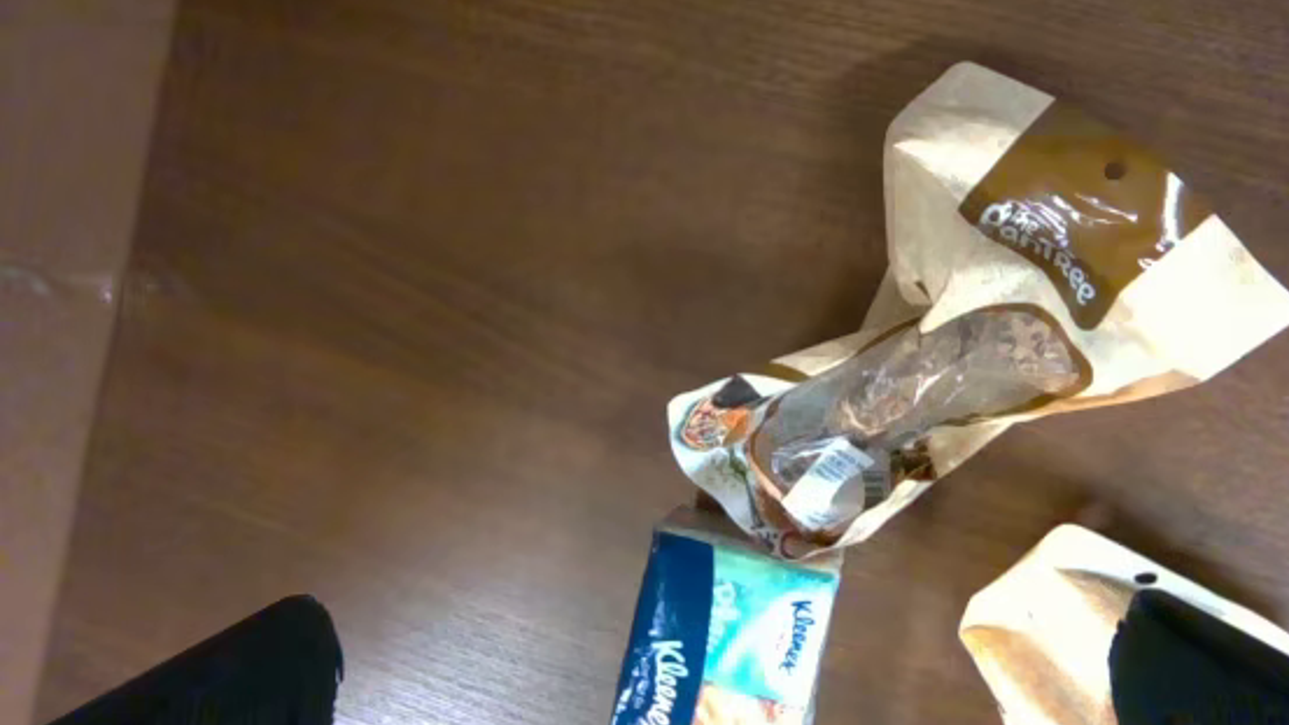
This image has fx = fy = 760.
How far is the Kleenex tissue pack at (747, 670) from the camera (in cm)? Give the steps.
Physical span ≈ 7.3 cm
Edge pixels: (630, 645), (817, 685)
Span in the image = sqrt((817 - 630)^2 + (685 - 645)^2) = 191 px
Depth = focal length * physical span / span in the image = 760 * 7.3 / 191 = 29.0 cm
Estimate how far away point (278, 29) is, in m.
0.380
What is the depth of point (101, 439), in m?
0.405
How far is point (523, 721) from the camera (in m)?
0.363
